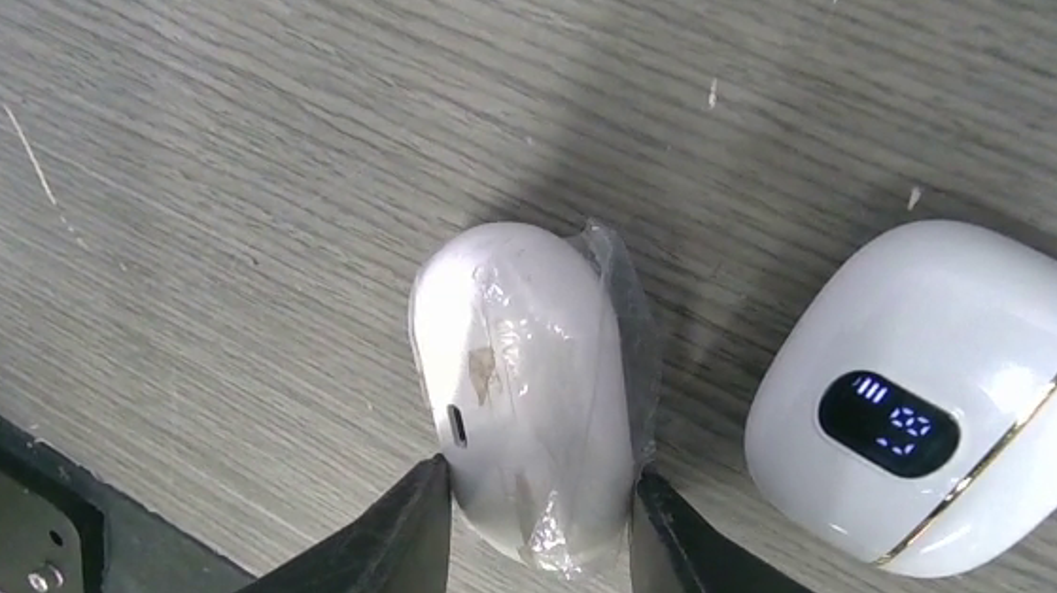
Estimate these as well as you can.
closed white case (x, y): (522, 386)
